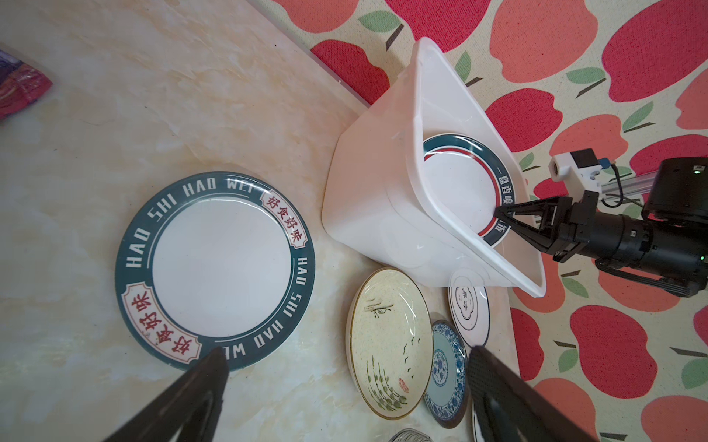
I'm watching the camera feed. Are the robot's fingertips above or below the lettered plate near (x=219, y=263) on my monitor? Below.
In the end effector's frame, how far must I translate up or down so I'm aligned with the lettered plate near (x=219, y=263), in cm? 6.3 cm down.
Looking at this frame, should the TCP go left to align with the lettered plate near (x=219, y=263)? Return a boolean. true
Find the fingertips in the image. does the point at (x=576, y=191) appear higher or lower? Higher.
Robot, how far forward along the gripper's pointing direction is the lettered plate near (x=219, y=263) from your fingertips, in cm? 13.9 cm.
